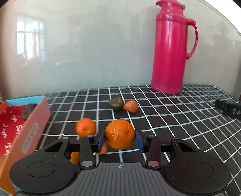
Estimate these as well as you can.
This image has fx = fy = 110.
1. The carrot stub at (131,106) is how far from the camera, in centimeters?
about 27.9 cm
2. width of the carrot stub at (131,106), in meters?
about 0.036 m
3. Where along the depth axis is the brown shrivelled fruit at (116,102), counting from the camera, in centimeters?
about 29.3 cm
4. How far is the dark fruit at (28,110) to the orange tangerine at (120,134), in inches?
about 10.1 in
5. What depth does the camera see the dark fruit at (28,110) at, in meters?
about 0.219 m
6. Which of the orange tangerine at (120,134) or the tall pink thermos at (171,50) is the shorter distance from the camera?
the orange tangerine
